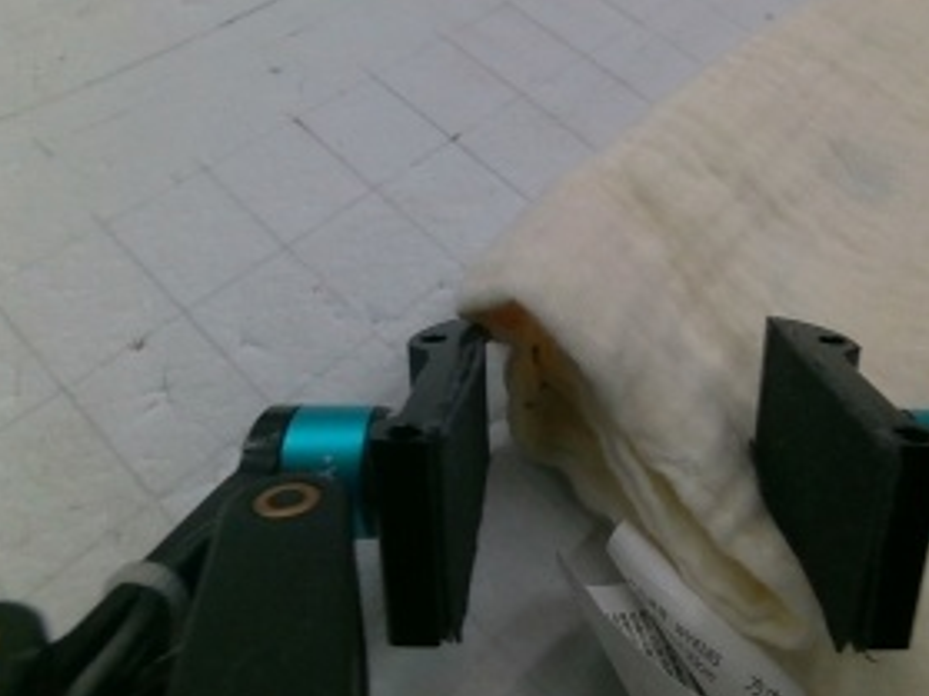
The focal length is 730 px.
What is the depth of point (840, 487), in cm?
7.2
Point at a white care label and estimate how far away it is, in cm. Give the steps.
Position in the image: (674, 627)
Edge pixels: (627, 694), (707, 609)
Size in the image = sqrt((707 - 627)^2 + (694 - 609)^2) = 117 px
Physical size ≈ 1.4 cm
Depth = focal length * physical size / size in the image = 730 * 1.4 / 117 = 8.7 cm
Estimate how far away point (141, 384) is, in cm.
11.0
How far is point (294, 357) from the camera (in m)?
0.115
